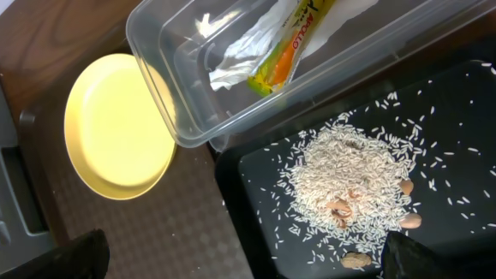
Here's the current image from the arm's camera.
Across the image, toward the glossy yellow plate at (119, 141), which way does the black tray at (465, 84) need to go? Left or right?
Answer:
Left
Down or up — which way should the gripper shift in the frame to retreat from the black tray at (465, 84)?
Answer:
Down
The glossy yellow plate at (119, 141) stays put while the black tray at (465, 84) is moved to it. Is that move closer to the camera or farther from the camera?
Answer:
Farther
